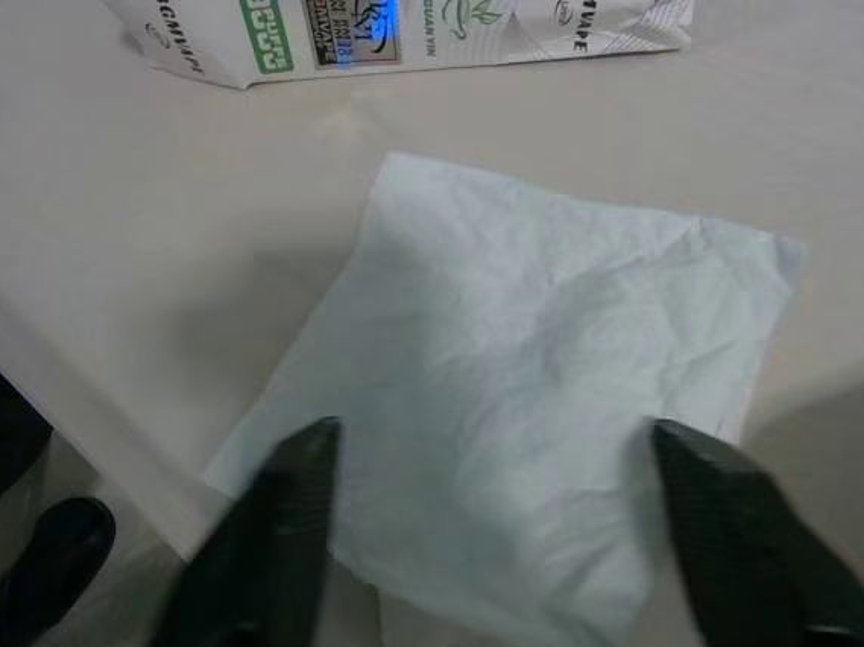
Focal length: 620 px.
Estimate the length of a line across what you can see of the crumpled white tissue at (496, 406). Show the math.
True span ≈ 10.4 cm
Opposite edges: (383, 626), (601, 204)
Apparent span = √((601 - 383)² + (626 - 204)²) = 475 px
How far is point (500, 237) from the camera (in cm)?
14.6
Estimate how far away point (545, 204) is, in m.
0.15
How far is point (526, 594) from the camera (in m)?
0.11
